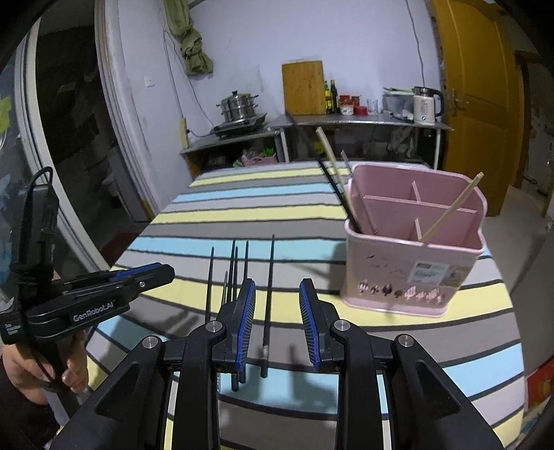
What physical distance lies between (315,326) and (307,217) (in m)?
0.321

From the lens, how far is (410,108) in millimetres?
1001

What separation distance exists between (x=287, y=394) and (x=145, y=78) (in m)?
1.590

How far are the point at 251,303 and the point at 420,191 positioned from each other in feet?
0.728

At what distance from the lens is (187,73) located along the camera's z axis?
48.86 inches

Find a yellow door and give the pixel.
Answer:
[478,104]

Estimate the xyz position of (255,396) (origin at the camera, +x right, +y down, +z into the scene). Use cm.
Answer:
(-2.0, 16.6, 16.7)

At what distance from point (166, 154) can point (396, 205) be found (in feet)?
4.683

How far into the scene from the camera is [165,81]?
1054 millimetres

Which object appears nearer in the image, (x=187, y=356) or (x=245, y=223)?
(x=187, y=356)

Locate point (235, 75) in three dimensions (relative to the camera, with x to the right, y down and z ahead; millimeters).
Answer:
(-312, -1244, 1333)

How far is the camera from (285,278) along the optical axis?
0.288 meters

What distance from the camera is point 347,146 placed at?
1.402 m

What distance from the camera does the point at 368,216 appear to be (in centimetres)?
19.7

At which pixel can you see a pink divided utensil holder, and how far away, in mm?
[412,249], 153 mm

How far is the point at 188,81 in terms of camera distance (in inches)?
49.97

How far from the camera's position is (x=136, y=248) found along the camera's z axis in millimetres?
420

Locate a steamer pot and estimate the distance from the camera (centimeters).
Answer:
[238, 107], 122.6 centimeters

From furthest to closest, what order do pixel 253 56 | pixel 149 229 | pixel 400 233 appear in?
pixel 253 56 > pixel 149 229 > pixel 400 233

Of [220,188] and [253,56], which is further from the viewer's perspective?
[253,56]
